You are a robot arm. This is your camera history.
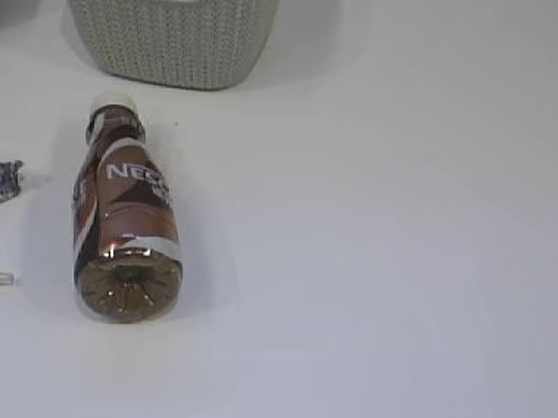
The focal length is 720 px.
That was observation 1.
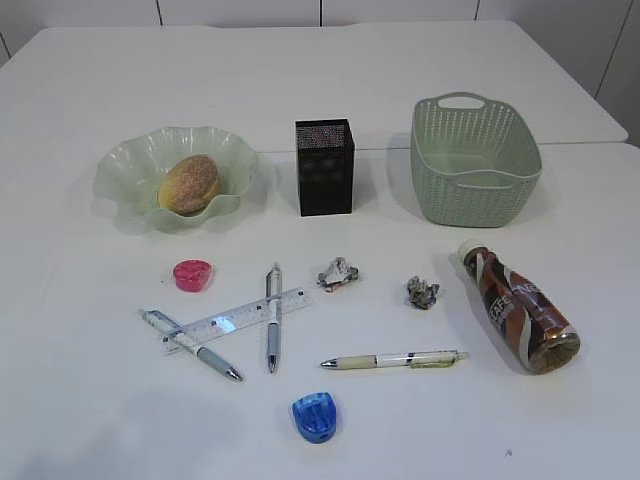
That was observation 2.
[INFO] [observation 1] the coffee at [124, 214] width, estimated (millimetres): 55
